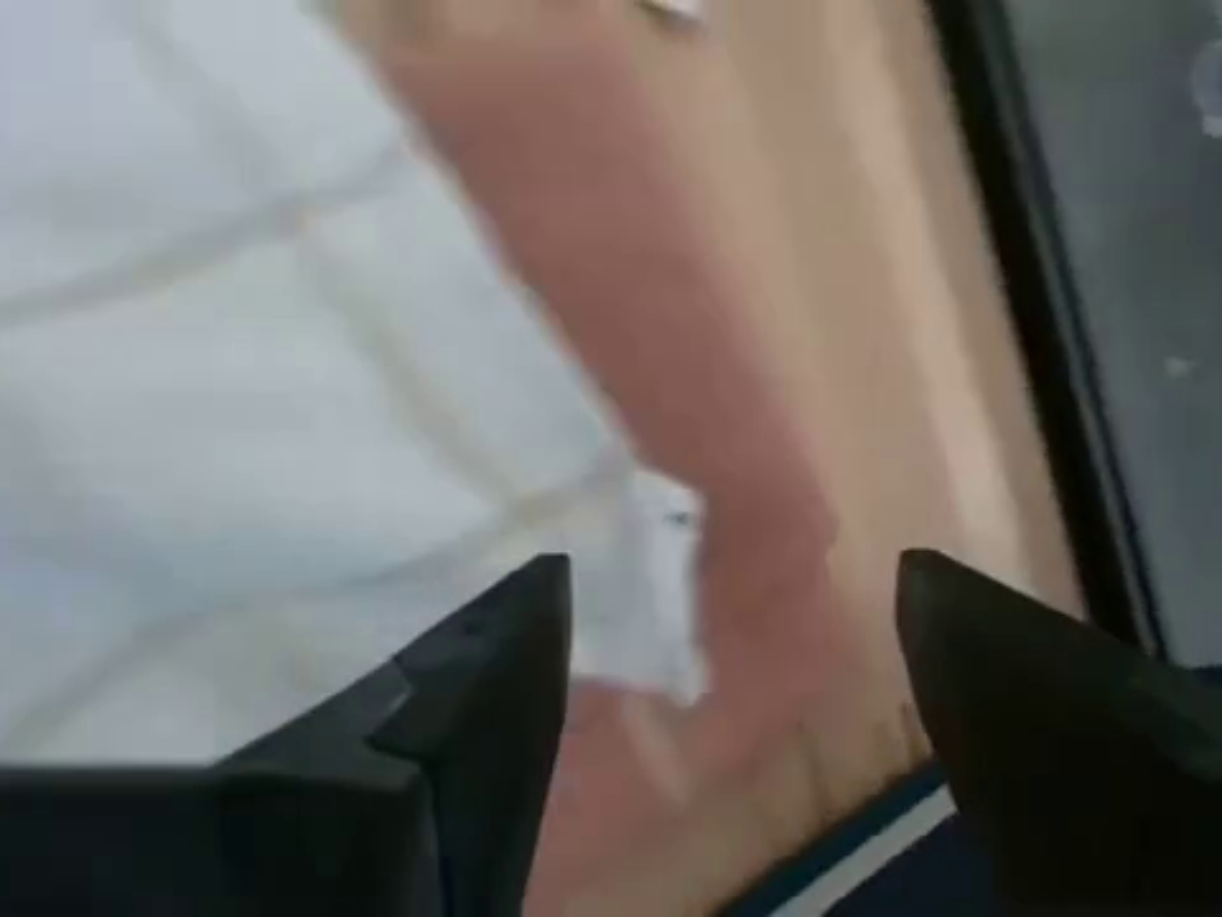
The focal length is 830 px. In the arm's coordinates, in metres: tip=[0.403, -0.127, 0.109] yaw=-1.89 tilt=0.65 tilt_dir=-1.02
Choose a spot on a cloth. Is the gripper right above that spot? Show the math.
Cloth: pixel (235, 424)
Going straight down, the gripper lands at: (505, 577)
Gap right in the image ≈ -0.062 m
Gap up in the image ≈ 0.034 m
Image right, in the arm's axes = (cos(yaw), sin(yaw)) = (cos(-1.89), sin(-1.89)) = (-0.314, -0.949)
Image up, in the arm's axes = (-sin(yaw), cos(yaw)) = (0.949, -0.314)
Move = gap right × image right + gap up × image up = -0.062 × (-0.314, -0.949) + 0.034 × (0.949, -0.314) = (0.052, 0.048) m
Goal = tip + move = (0.403, -0.127) + (0.052, 0.048) = (0.455, -0.079) m
Distance to move = √(0.052² + 0.048²) = 0.071 m
Lined up (within 0.02 m)? 0.071 ≥ 0.02, so no
